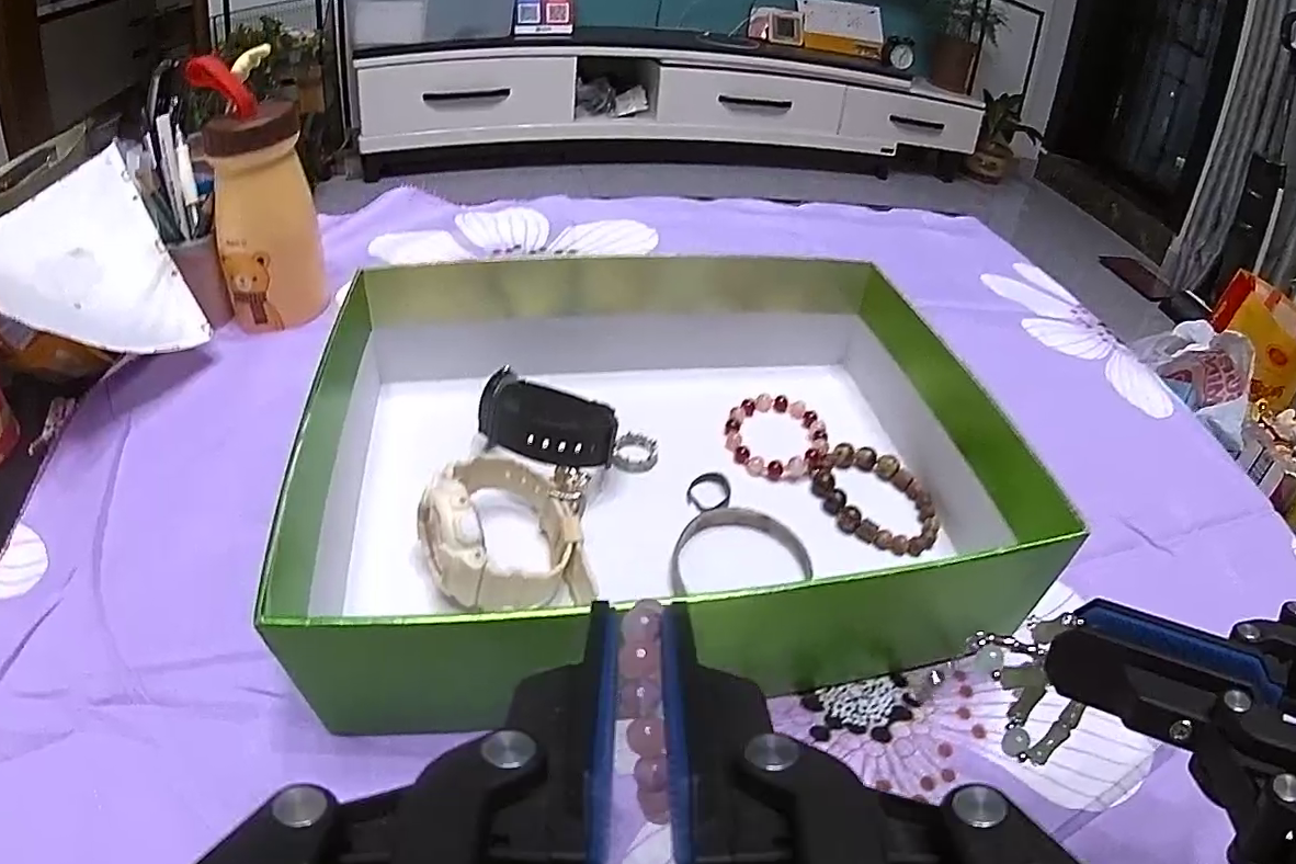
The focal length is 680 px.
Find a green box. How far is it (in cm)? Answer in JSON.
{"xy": [363, 671], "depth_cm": 17.8}
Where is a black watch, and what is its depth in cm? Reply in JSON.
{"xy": [527, 419], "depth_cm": 28.6}
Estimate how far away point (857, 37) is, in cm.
193.9
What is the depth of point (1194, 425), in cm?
39.9
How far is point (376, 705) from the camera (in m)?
0.193
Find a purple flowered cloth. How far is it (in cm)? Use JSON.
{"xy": [120, 715], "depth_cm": 19.3}
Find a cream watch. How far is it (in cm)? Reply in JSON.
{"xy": [448, 527], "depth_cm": 23.3}
